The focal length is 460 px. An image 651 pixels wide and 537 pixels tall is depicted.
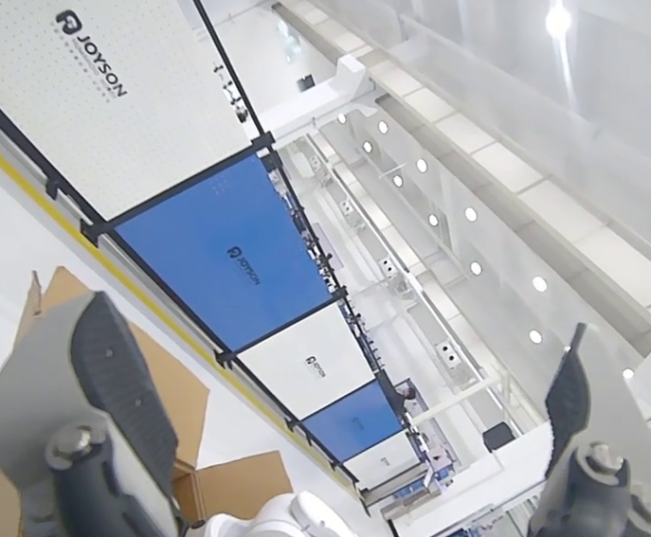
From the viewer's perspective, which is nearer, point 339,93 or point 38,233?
point 38,233

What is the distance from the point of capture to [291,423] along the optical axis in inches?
178.33

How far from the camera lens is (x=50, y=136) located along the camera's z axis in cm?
226.4

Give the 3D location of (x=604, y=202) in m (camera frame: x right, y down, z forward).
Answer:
(3.678, -0.881, 5.851)

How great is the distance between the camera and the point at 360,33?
859.9 centimetres

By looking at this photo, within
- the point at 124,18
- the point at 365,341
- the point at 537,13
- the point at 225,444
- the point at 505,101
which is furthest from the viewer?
the point at 505,101

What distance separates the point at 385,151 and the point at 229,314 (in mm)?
6022

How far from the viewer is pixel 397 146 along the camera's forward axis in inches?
328.51

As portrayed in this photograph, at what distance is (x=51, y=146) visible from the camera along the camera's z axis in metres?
2.291

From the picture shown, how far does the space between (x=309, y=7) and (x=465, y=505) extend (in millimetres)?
8977

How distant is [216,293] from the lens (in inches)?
125.93

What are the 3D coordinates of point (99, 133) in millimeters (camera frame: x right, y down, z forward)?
(-1122, -673, 2327)

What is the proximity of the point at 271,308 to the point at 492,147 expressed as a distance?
16.499 feet

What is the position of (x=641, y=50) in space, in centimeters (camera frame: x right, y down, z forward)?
(327.2, -227.5, 457.9)

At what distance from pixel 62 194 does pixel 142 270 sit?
2.095 feet

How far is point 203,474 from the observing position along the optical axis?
59.7 centimetres

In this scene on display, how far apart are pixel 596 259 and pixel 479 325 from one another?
7.298 feet

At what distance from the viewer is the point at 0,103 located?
2.109 metres

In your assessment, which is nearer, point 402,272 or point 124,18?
point 124,18

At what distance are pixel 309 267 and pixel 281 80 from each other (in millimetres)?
6102

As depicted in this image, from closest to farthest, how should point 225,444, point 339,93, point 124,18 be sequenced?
point 124,18
point 225,444
point 339,93

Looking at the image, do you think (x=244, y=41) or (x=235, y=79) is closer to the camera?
(x=235, y=79)

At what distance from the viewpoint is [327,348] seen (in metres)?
3.981
